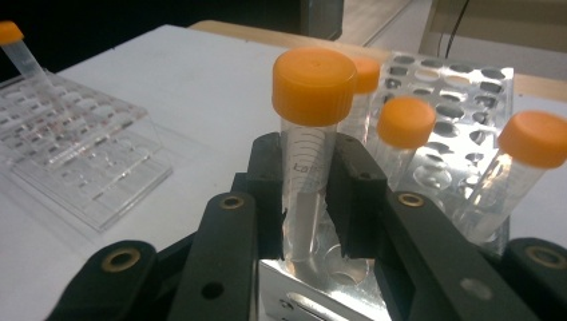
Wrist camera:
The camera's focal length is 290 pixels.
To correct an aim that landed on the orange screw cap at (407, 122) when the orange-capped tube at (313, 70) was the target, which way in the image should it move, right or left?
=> left
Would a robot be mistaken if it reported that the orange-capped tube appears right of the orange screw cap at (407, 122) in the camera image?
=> yes
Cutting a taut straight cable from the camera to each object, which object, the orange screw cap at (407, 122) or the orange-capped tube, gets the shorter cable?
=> the orange-capped tube
